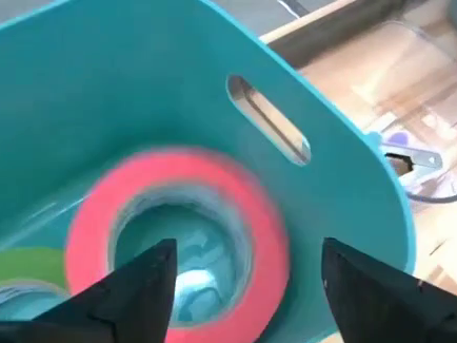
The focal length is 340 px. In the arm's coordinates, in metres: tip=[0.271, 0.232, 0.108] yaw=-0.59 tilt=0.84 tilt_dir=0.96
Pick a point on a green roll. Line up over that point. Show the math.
Green roll: at (11, 284)
Where the gripper would land: (232, 311)
Error right in the picture: about -0.134 m
Error up in the picture: about 0.013 m
Picture right, in the arm's axes = (cos(yaw), sin(yaw)) = (cos(-0.59), sin(-0.59)) = (0.831, -0.556)
Picture up, in the arm's axes = (-sin(yaw), cos(yaw)) = (0.556, 0.831)
Move = error right * picture right + error up * picture up = -0.134 * (0.831, -0.556) + 0.013 * (0.556, 0.831) = (-0.104, 0.085) m
Goal = tip + move = (0.271, 0.232) + (-0.104, 0.085) = (0.167, 0.317) m
Distance to move = sqrt((-0.104)^2 + 0.085^2) = 0.134 m
Already lined up (within 0.02 m)? 0.134 >= 0.02, so no
